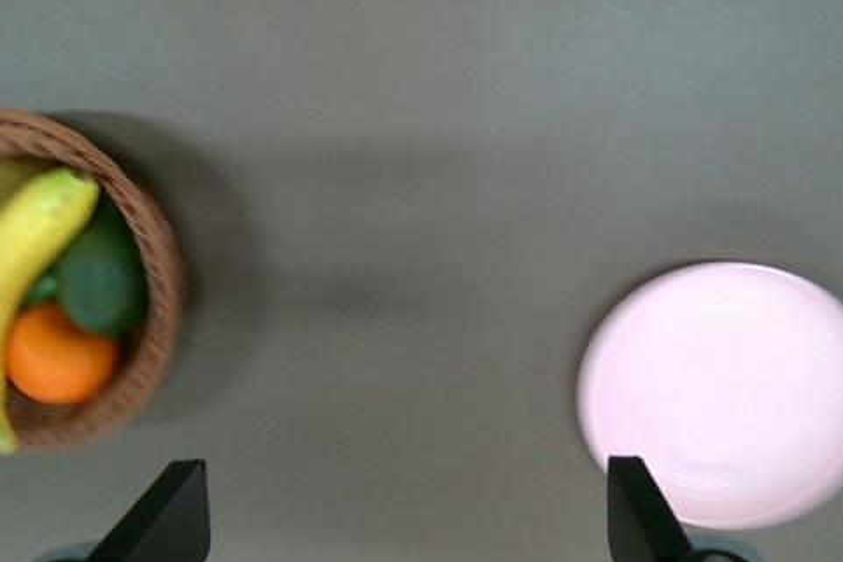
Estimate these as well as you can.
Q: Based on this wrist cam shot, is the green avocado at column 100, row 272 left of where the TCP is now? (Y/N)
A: Y
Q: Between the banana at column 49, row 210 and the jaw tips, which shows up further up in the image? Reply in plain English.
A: The banana at column 49, row 210 is further up in the image.
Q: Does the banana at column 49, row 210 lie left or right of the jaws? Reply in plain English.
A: To bring the tool in line with the banana at column 49, row 210, nudge it left.
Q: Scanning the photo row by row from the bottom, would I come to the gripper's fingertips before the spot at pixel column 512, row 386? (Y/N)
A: Y.
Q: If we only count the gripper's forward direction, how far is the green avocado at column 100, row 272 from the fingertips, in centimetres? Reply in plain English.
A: The remaining forward travel before the fingers are even with the green avocado at column 100, row 272 is 28.4 cm.
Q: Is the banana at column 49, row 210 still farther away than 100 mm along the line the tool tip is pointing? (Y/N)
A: Y
